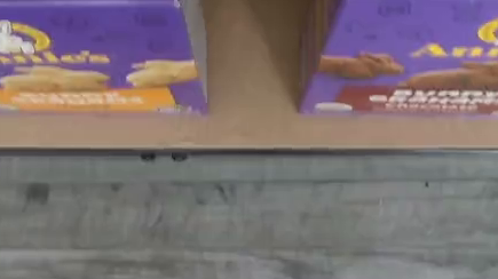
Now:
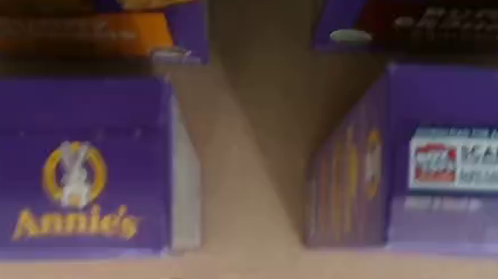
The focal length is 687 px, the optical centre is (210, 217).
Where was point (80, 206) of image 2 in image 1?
out of view
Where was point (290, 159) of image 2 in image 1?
[286, 33]
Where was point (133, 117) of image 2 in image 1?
out of view
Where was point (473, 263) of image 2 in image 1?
[448, 122]
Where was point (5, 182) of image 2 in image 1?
out of view
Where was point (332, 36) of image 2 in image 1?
out of view
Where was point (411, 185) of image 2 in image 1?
out of view
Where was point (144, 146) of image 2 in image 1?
out of view
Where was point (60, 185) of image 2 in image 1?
out of view
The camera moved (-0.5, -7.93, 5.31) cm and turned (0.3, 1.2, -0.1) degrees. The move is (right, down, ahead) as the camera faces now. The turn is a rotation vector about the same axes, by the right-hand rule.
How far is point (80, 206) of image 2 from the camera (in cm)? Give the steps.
Match in image 1: out of view, so can't triangulate
Depth ≈ 17.5 cm
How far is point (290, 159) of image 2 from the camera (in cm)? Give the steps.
Match in image 1: (286, 33)
Lens distortion: small
With the camera's turn undone = (286, 33) rotated by (-0.3, -1.2, 0.1) degrees = (272, 37)
Shift in y = 37 − 159 = -122 px
Pixels from centre = 37 − 217 = -180 px
Depth = (focal length × move down − pixels from centre × move ahead) ÷ shift = (687 × (-7.93) − (-180) × 5.31) ÷ (-122) = (-5447.91 − (-955.8)) ÷ (-122) = -4492.11 ÷ (-122) = 36.8 cm
